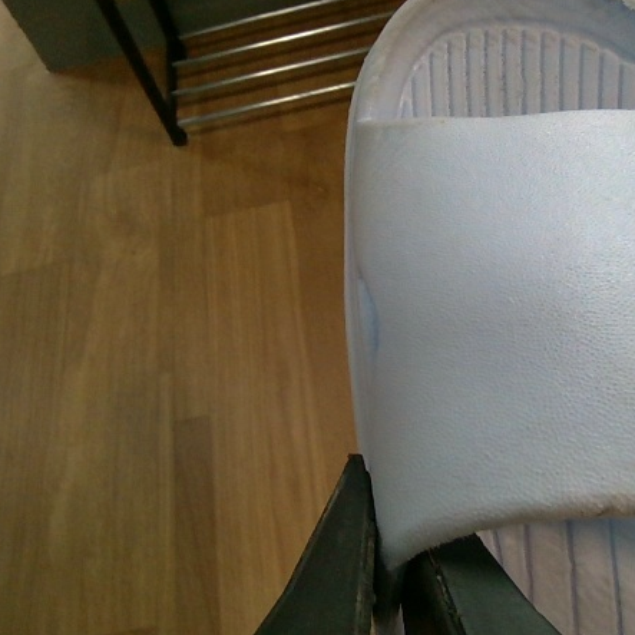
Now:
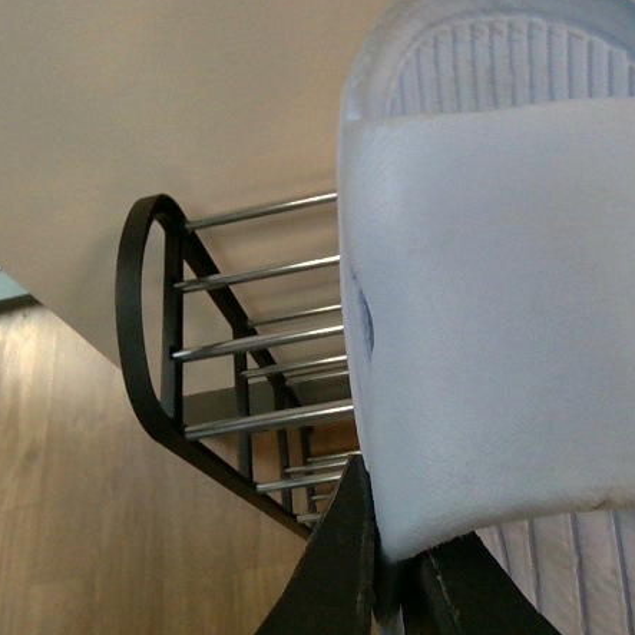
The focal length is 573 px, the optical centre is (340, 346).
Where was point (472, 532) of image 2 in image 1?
on the gripper
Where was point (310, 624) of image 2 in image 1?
on the gripper
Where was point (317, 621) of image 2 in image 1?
on the gripper
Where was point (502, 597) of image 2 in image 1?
on the gripper
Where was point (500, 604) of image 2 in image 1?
on the gripper
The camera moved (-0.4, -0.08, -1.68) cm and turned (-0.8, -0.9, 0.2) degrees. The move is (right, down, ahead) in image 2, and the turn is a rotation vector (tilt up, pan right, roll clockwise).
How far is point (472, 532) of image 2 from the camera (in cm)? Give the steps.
Same point in image 1: it moves with the camera, so can't triangulate
Estimated depth ≈ 7.3 cm
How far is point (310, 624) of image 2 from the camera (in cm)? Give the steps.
Same point in image 1: it moves with the camera, so can't triangulate
Estimated depth ≈ 6.2 cm
